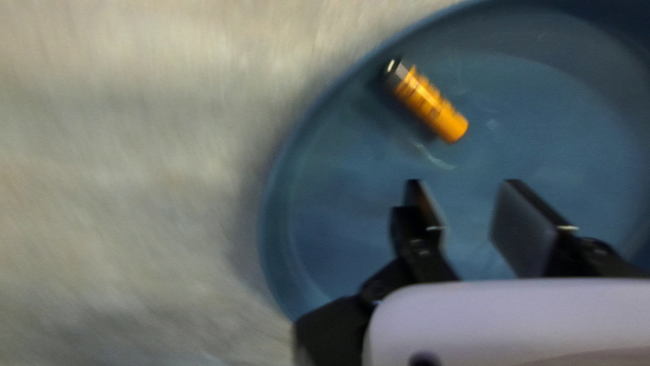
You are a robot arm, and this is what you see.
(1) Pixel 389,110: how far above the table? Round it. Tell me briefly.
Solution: It's 0.00m up.
